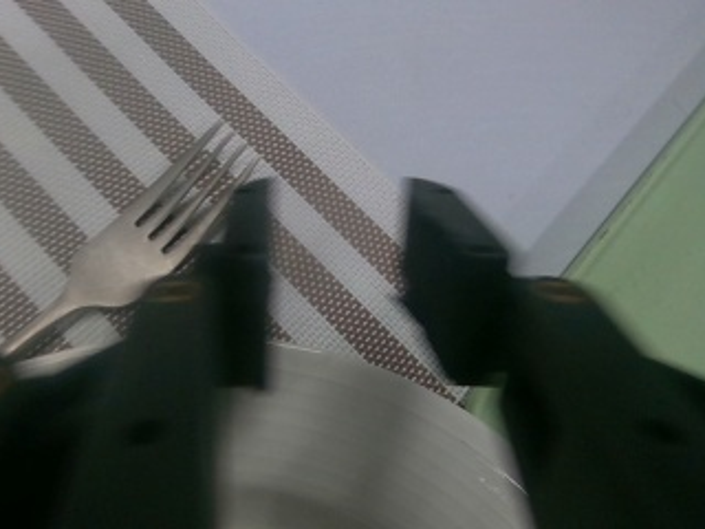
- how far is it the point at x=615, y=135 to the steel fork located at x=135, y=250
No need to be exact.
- 176 mm.
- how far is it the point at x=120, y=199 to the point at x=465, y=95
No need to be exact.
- 125 mm.
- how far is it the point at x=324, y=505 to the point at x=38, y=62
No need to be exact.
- 157 mm.
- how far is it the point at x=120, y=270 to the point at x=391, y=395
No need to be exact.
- 84 mm.
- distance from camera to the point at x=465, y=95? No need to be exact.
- 179 mm.
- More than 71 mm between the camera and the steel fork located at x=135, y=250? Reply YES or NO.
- YES.
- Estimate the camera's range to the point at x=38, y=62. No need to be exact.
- 144 mm.
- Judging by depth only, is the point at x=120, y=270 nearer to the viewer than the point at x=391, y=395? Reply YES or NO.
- NO.
